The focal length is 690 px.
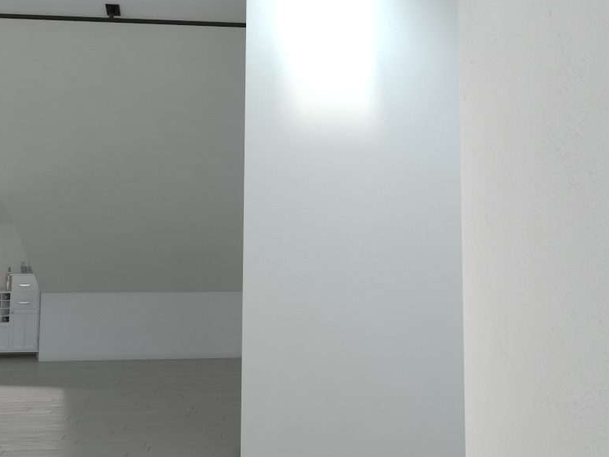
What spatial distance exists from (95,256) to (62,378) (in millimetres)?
1543

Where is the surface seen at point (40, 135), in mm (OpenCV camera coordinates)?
(-2753, -977, 7322)

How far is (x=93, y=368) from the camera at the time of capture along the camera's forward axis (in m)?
9.06

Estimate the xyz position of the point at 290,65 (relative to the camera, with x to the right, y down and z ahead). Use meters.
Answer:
(-0.10, -1.15, 4.84)

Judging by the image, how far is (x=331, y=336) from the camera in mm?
4807

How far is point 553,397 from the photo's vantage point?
1420mm

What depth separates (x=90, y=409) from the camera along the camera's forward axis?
6.76 metres

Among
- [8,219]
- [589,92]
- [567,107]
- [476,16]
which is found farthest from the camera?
[8,219]

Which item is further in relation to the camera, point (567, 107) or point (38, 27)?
point (38, 27)

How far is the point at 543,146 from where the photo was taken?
1449mm

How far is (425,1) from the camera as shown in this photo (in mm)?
4926

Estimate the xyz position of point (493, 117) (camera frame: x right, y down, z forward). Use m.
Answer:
(0.49, -0.28, 1.75)

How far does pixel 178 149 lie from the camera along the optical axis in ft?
24.8

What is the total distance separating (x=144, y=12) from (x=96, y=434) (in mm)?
3629

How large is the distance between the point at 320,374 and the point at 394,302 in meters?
0.70

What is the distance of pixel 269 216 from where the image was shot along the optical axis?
4798 millimetres

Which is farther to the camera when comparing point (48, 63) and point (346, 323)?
point (48, 63)

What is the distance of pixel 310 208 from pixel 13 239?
6.96 meters

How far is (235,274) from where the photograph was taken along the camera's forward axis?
9.50 metres

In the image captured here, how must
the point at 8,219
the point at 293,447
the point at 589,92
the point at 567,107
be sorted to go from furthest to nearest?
the point at 8,219, the point at 293,447, the point at 567,107, the point at 589,92

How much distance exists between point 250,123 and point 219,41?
2.00m

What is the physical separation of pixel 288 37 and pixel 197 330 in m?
5.81

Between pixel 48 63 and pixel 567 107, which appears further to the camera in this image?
pixel 48 63
